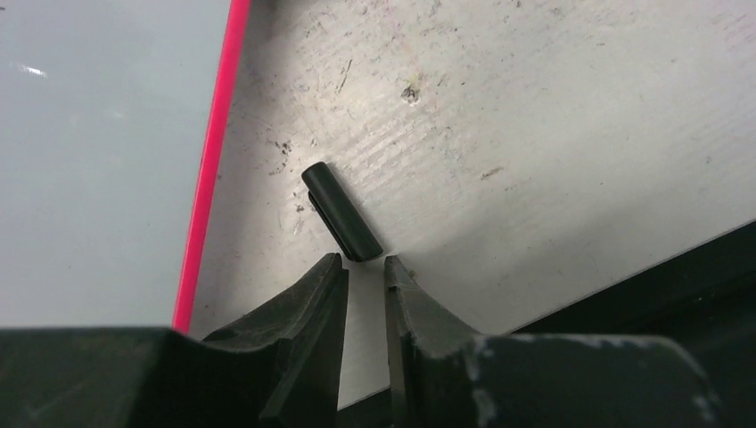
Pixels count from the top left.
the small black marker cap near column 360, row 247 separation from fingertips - 0.008 metres
